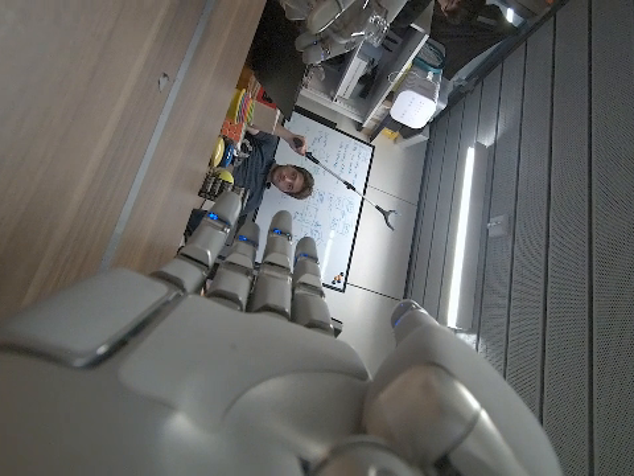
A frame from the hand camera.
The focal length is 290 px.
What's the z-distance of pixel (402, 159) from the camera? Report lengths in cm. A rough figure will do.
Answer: 275 centimetres
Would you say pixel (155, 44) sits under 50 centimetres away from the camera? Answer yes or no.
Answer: Yes
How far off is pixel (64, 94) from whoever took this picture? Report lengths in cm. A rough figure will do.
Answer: 17 centimetres
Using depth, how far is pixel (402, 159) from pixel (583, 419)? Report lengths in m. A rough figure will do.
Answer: 2.14 metres
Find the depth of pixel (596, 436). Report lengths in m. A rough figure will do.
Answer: 1.06 metres
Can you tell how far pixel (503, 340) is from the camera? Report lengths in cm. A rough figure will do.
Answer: 154 centimetres
